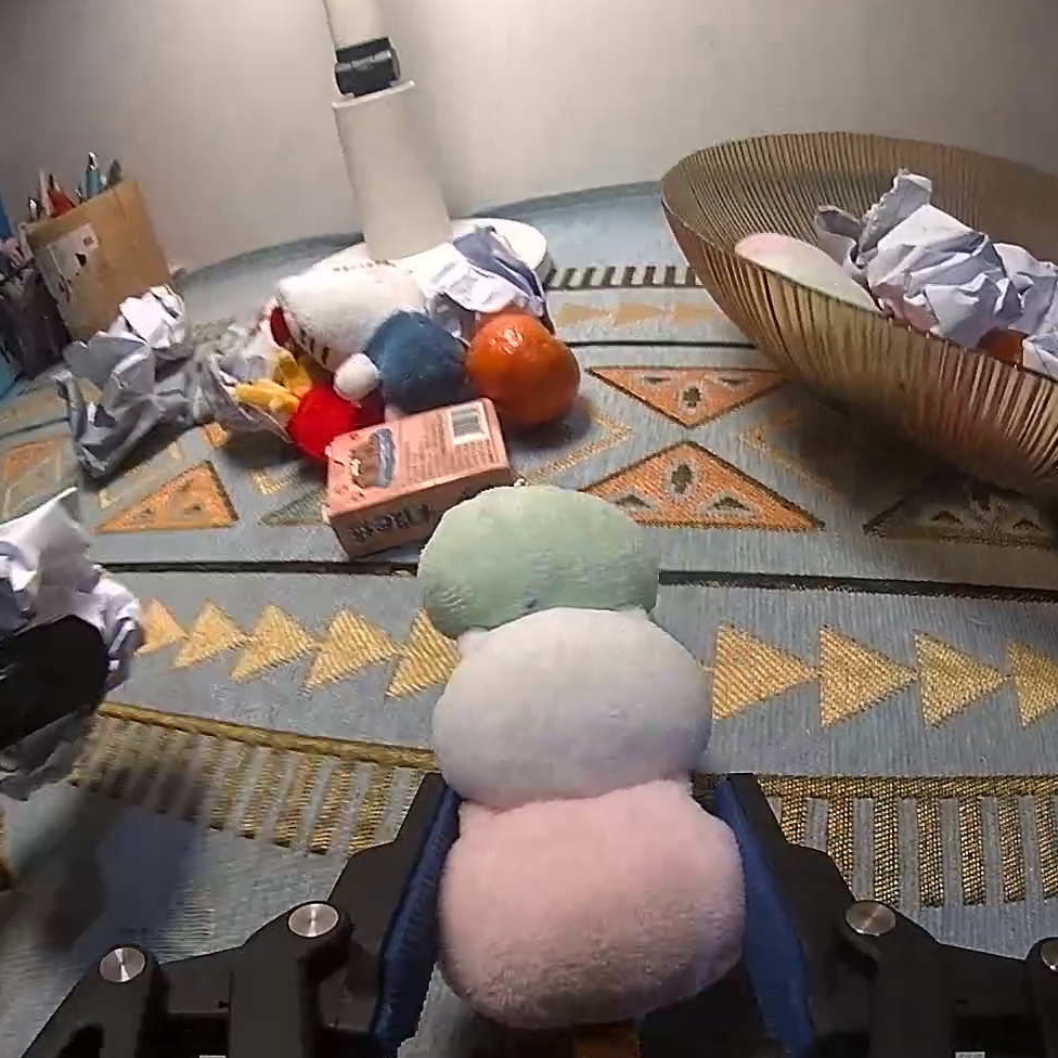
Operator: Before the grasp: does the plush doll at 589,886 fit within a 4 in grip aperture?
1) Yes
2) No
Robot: 1
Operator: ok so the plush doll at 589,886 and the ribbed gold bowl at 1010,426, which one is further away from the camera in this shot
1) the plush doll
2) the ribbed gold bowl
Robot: 2
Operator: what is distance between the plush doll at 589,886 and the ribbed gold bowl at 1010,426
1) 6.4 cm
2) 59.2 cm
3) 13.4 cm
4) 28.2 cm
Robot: 3
